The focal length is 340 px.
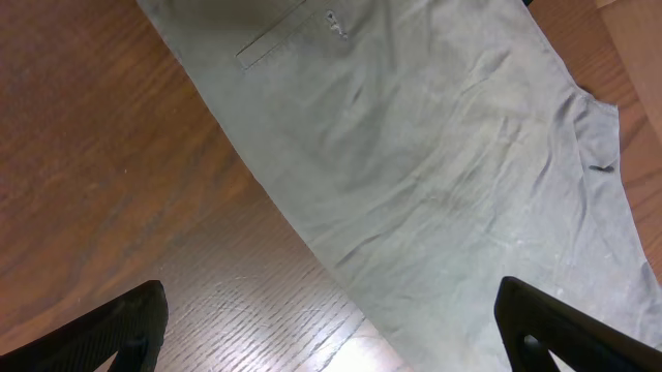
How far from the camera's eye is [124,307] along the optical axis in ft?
0.265

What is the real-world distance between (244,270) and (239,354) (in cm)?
7.0

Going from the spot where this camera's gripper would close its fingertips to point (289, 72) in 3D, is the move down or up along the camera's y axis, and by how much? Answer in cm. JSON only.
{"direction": "up", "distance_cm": 11.1}

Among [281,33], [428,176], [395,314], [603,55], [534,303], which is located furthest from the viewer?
[603,55]

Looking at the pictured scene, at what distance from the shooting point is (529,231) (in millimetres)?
310

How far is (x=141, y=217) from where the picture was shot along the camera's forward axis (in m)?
0.245

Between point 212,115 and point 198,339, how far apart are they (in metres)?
0.174

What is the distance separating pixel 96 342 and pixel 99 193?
0.202m

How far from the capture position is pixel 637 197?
346 millimetres

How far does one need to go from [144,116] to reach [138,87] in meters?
0.021

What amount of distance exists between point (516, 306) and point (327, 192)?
177 mm

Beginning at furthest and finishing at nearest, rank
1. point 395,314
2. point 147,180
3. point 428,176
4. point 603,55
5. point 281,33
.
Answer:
point 603,55 > point 395,314 > point 428,176 > point 147,180 > point 281,33

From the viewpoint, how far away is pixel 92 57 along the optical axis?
22.9 cm

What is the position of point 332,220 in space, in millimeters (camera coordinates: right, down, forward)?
(4, 28, 263)

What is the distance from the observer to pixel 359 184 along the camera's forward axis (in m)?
0.252

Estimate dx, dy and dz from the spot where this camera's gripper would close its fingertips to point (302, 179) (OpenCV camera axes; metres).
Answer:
(-0.018, -0.039, 0.152)

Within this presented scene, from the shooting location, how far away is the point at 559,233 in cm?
31.9

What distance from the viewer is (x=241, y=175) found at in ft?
0.844

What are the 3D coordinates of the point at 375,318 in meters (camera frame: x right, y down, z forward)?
(0.042, 0.116, 0.290)

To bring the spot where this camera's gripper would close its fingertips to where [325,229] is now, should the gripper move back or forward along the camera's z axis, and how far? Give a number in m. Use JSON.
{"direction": "forward", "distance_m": 0.171}

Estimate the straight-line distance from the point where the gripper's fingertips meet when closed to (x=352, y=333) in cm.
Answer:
21.5

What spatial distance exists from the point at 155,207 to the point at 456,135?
9.34 inches

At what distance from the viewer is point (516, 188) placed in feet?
0.977

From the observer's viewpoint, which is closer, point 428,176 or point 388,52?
point 388,52

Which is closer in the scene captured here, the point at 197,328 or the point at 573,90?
the point at 197,328

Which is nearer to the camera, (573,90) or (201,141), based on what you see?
(201,141)

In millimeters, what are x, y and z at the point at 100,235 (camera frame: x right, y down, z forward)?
(-164, 36, 240)
